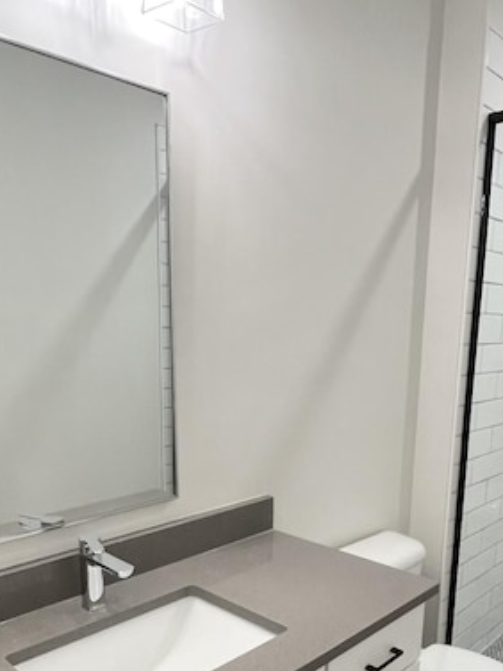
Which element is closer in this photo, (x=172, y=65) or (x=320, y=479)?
(x=172, y=65)

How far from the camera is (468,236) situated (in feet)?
6.98

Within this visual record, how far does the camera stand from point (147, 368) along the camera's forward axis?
1423mm

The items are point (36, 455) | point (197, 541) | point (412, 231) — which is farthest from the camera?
point (412, 231)

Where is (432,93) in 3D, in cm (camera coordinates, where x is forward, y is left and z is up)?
(219, -58, 72)

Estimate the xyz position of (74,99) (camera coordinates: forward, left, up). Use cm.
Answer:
(133, 32, 41)

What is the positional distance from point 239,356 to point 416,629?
0.77m

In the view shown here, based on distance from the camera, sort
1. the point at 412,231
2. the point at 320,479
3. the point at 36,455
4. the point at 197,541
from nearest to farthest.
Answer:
the point at 36,455 < the point at 197,541 < the point at 320,479 < the point at 412,231

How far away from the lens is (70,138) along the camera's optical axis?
1.32 m

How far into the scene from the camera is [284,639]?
1.05 meters

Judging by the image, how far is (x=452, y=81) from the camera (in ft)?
7.14

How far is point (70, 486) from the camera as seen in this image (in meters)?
1.29

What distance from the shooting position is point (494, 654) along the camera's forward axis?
96.3 inches

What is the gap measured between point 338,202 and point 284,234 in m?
0.24

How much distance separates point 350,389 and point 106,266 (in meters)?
0.87

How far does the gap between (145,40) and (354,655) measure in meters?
1.27

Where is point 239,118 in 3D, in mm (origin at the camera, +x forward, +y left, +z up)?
(1601, 20, 466)

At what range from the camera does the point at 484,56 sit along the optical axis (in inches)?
83.2

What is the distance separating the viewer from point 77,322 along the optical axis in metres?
1.32

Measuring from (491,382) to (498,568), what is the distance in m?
0.85

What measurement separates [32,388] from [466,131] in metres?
1.58

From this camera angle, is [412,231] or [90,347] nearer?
[90,347]

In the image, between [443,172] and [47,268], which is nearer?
[47,268]
